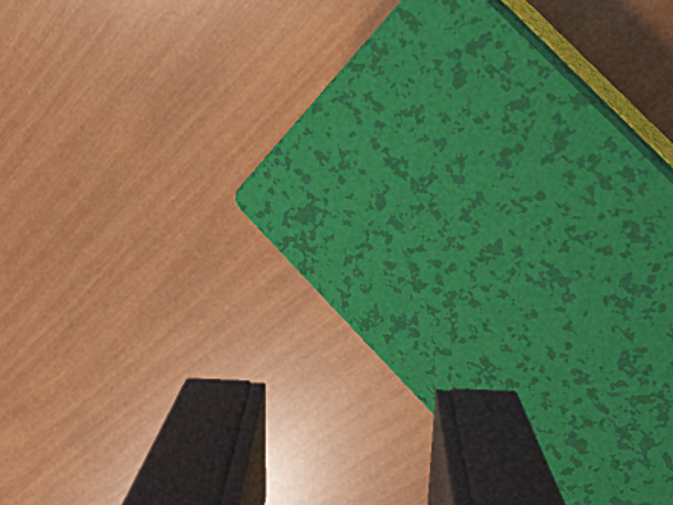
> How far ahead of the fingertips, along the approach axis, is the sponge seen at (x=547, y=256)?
Only counting the approach direction, the sponge seen at (x=547, y=256) is forward of the fingertip plane by 4.7 cm.
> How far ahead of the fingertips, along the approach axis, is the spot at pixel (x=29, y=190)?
Only counting the approach direction, the spot at pixel (x=29, y=190) is forward of the fingertip plane by 12.5 cm.
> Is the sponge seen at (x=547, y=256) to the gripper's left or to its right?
Measured against the claw, the sponge seen at (x=547, y=256) lies right.
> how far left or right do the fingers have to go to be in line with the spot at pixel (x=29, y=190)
Lining my fingers up with the spot at pixel (x=29, y=190) takes a sideways move of 9.6 cm to the left.
